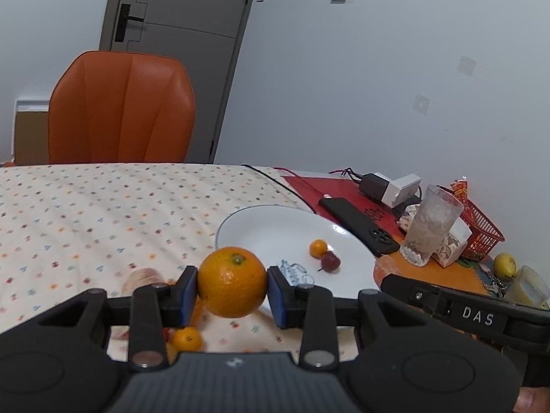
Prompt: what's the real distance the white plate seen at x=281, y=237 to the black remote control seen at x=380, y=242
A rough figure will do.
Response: 195 mm

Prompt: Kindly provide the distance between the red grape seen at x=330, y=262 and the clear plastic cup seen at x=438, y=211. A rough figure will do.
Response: 211 mm

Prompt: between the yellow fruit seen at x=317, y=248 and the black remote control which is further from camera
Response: The black remote control

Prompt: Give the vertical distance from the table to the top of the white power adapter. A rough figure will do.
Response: 71 mm

